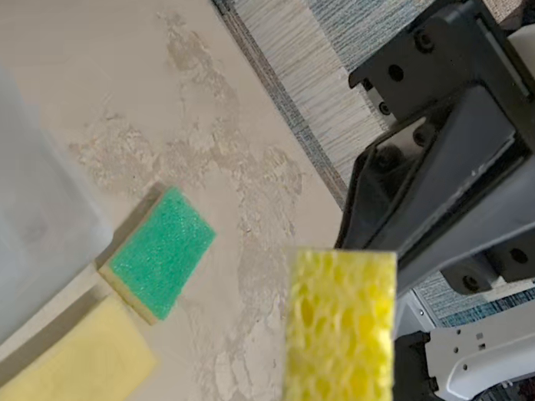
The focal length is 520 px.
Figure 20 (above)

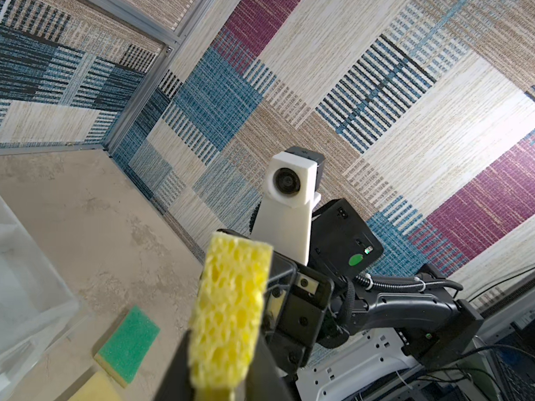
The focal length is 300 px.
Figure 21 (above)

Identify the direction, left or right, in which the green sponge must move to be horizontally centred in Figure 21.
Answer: Right
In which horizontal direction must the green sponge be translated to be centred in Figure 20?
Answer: Right
